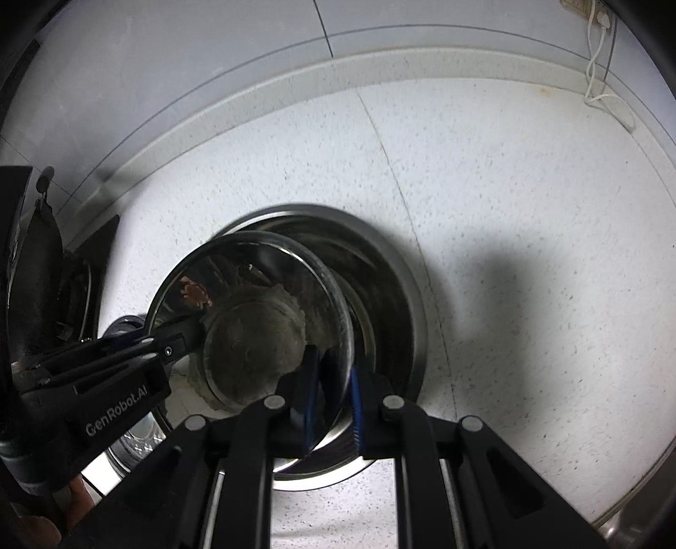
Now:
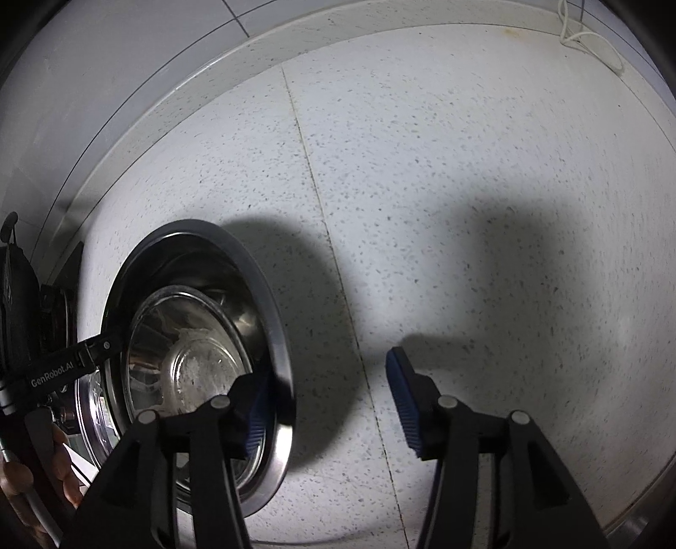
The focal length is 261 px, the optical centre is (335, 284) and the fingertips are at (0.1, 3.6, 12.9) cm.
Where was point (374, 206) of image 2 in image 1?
[452, 225]
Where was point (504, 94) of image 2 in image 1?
[539, 150]
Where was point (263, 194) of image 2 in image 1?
[357, 200]
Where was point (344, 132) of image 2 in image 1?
[424, 163]
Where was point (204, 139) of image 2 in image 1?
[283, 141]
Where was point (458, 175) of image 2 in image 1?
[508, 211]
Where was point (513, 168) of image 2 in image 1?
[545, 210]
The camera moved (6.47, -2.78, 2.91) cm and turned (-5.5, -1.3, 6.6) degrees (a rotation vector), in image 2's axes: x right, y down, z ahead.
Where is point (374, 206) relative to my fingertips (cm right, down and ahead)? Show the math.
Same point in image 1: (452, 225)
Lens distortion: too large to triangulate
Estimated depth ≈ 14.7 cm
Right of the camera ≈ 2.3 cm
Down from the camera ≈ -4.6 cm
From the fingertips = (right, down, depth) - fingertips = (2.3, -4.6, 14.7) - (0.1, 3.6, 12.9) = (2.2, -8.2, 1.8) cm
Would the fingertips close on that exact spot? no
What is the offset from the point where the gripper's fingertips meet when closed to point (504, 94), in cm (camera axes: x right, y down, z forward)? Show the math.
Same point in image 1: (539, 150)
Lens distortion: too large to triangulate
Estimated depth ≈ 13.9 cm
Right of the camera ≈ 14.2 cm
Down from the camera ≈ -16.0 cm
From the fingertips = (right, down, depth) - fingertips = (14.2, -16.0, 13.9) - (0.1, 3.6, 12.9) = (14.1, -19.6, 1.0) cm
Would the fingertips close on that exact spot? no
